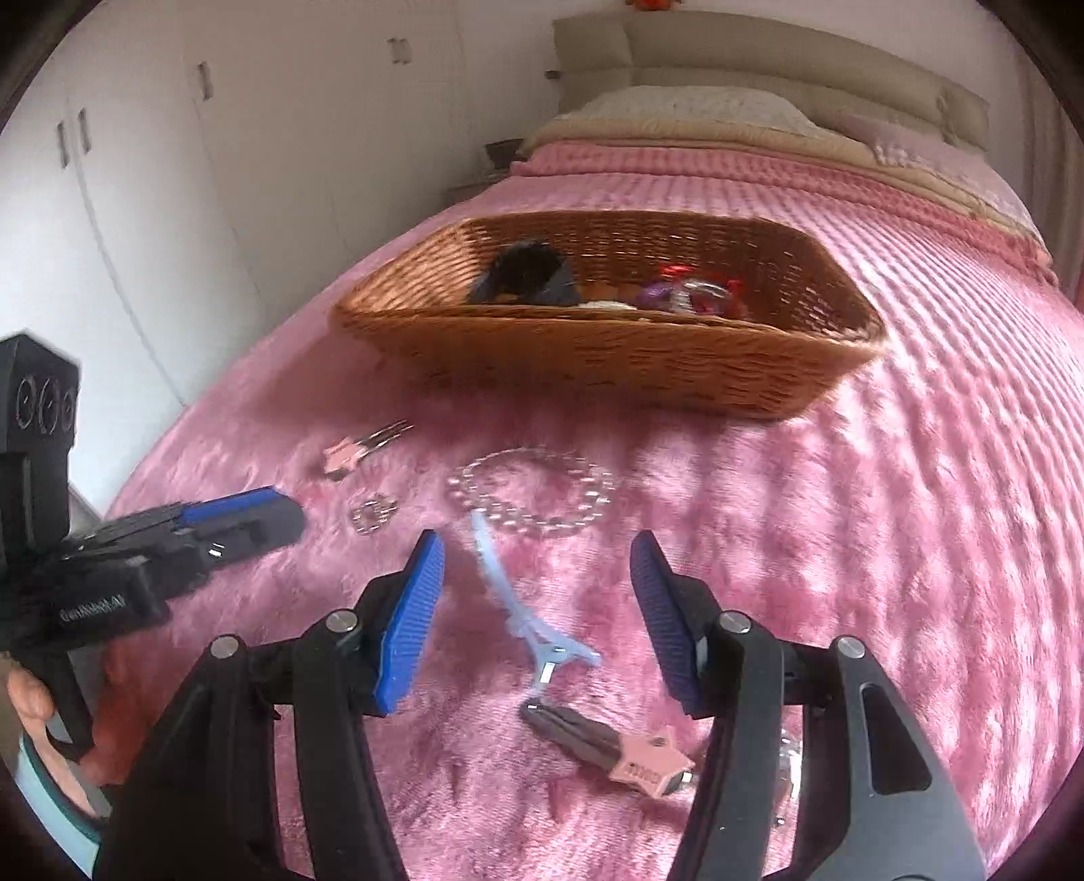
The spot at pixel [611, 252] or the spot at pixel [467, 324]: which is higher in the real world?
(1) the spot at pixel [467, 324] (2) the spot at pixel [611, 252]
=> (1)
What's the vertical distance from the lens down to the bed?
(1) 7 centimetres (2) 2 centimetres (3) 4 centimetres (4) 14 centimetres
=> (4)
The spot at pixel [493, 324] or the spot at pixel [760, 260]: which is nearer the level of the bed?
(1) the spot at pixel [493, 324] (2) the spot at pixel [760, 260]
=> (2)
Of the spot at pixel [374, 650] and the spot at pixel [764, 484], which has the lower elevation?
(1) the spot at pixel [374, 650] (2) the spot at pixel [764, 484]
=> (2)
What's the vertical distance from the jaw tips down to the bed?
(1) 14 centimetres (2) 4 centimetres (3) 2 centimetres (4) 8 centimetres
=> (3)
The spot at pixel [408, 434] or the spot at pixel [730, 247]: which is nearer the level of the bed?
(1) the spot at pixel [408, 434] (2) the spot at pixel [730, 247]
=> (1)
